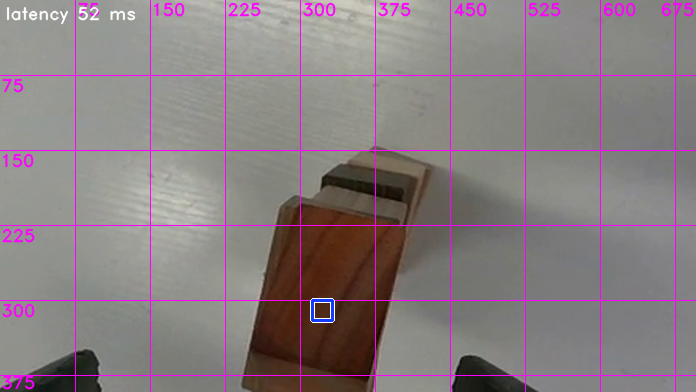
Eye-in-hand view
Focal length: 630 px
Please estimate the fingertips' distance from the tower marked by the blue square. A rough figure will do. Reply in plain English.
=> roughly 3 centimetres
